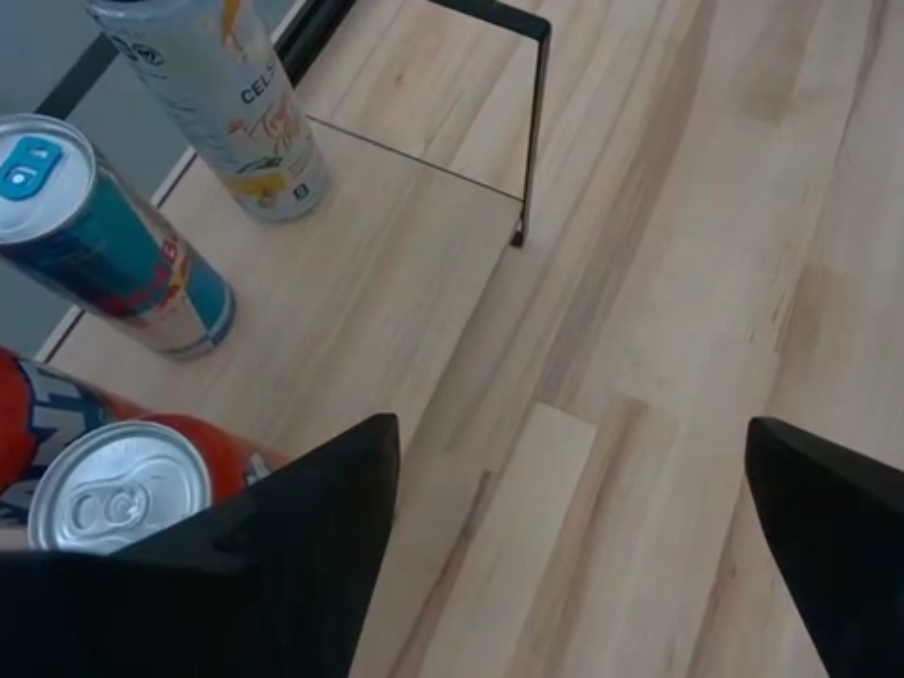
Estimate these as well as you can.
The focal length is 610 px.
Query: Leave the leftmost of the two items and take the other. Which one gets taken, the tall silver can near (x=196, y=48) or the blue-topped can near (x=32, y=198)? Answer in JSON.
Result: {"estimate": "the tall silver can"}
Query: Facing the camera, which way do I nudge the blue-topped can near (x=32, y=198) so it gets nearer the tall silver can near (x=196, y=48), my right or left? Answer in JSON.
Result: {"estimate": "left"}
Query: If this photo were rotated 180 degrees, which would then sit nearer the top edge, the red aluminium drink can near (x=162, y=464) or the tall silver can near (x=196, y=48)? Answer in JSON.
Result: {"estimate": "the red aluminium drink can"}
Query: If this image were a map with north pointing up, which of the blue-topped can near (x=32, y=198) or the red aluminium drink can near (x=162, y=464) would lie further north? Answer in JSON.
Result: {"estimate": "the blue-topped can"}
